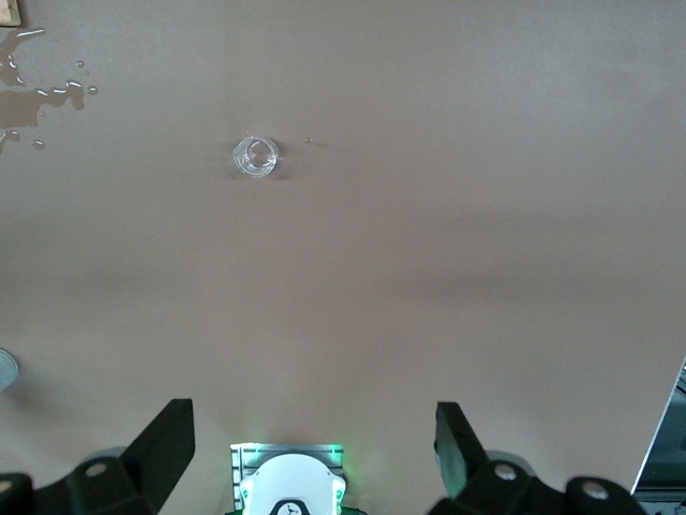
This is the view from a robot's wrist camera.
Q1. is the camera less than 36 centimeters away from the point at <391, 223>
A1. No.

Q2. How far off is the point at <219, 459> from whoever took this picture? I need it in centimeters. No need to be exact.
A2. 73 centimeters.

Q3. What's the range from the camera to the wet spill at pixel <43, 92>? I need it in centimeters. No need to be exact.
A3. 52 centimeters.

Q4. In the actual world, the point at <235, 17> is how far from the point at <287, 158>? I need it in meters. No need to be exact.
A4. 0.18 meters.

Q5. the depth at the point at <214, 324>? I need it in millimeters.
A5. 641 millimeters.

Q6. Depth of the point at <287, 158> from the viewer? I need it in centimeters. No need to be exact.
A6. 56 centimeters.

